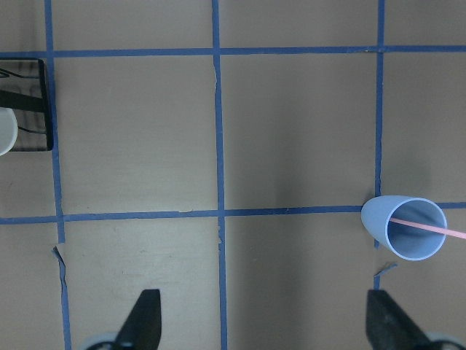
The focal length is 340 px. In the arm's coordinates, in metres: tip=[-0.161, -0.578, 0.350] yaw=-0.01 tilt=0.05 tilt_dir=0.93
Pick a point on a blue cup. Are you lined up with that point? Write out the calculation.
Blue cup: at (411, 243)
Spot straight below the gripper: (236, 198)
Gap right in the picture ≈ 0.237 m
Gap up in the picture ≈ -0.056 m
Picture right, in the arm's axes = (cos(yaw), sin(yaw)) = (cos(-0.01), sin(-0.01)) = (1.000, -0.010)
Picture up, in the arm's axes = (-sin(yaw), cos(yaw)) = (0.010, 1.000)
Move = gap right × picture right + gap up × picture up = 0.237 × (1.000, -0.010) + (-0.056) × (0.010, 1.000) = (0.236, -0.058) m
Target = tip + move = (-0.161, -0.578) + (0.236, -0.058) = (0.075, -0.636) m
Distance to move = √(0.236² + (-0.058)²) = 0.243 m
Lined up (within 0.02 m)? 0.243 ≥ 0.02, so no
